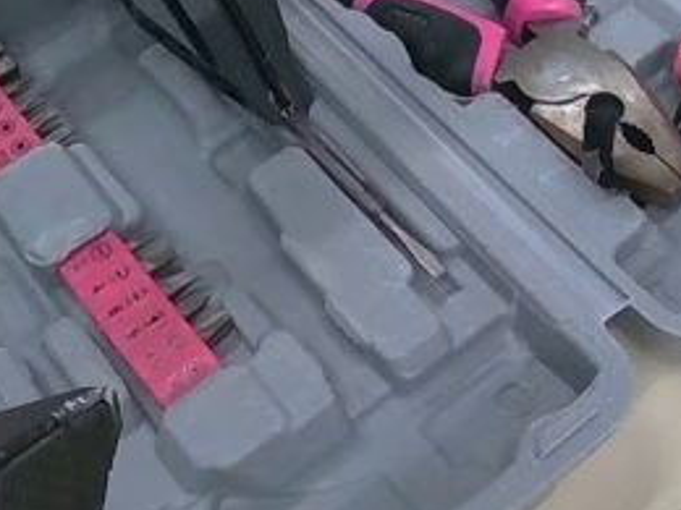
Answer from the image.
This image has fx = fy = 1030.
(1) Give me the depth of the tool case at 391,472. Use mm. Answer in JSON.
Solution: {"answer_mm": 218}
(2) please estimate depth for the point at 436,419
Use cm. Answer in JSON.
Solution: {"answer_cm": 22}
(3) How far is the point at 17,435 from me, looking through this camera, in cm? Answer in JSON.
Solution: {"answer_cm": 8}
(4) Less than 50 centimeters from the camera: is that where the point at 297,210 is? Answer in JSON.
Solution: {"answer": true}
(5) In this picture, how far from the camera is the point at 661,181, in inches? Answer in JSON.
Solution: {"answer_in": 9}
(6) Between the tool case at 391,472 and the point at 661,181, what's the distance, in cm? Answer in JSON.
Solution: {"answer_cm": 9}
